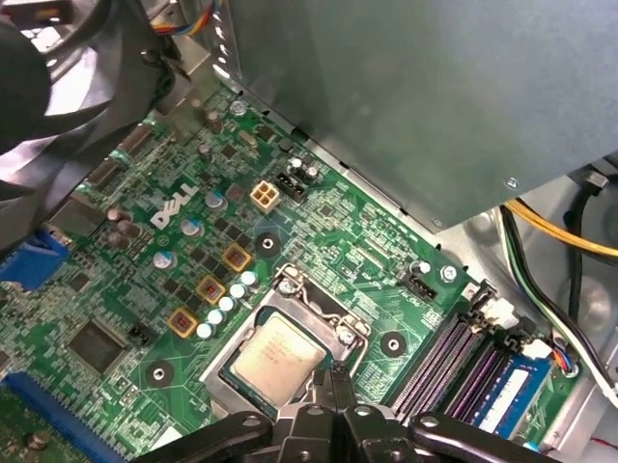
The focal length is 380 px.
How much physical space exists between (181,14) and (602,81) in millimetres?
149

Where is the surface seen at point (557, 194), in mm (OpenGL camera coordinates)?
(138, 23, -210)

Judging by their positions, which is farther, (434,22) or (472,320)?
(472,320)

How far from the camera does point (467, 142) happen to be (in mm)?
124

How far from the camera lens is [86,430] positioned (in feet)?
0.522

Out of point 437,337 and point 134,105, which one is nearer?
point 134,105

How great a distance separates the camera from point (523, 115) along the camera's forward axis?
0.329ft

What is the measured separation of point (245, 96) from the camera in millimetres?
205

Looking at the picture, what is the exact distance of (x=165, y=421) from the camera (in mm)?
166

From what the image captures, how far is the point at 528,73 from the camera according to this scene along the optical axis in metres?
0.090

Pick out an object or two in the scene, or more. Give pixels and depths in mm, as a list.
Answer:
- socket [311,304]: 175 mm
- white logo [161,220]: 182 mm
- memory stick [517,391]: 155 mm
- grey metal box [435,96]: 117 mm
- cpu [277,354]: 169 mm

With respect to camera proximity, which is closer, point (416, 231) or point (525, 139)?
point (525, 139)

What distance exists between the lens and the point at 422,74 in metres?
0.113

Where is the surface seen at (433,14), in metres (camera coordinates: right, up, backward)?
(0.031, 0.055, -0.094)

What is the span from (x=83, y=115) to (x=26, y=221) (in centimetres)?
4.0

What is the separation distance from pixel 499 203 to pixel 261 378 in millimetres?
121

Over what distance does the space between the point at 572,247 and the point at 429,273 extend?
0.087m

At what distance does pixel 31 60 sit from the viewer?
89mm
